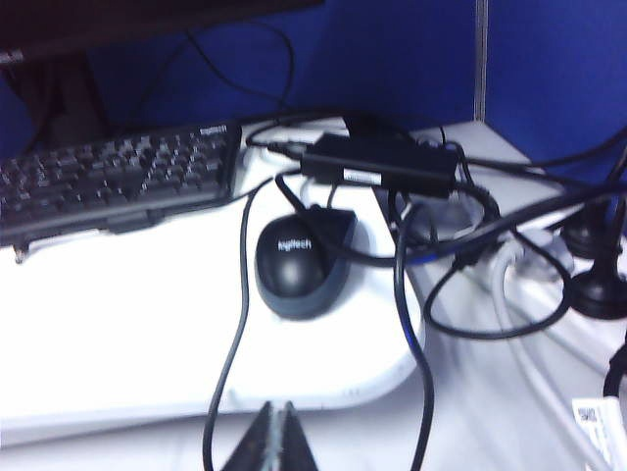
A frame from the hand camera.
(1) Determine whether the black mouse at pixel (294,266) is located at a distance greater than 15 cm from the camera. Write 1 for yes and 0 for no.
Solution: 1
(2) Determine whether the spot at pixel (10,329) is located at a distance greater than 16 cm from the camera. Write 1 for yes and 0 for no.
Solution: 1
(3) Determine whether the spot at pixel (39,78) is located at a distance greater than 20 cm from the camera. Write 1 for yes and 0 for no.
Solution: 1
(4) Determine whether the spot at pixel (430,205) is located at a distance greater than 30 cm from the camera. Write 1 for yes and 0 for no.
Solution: 1
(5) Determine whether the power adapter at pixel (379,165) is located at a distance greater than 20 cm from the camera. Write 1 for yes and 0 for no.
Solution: 1
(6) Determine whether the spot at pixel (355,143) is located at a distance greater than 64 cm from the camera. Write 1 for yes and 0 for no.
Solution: 0
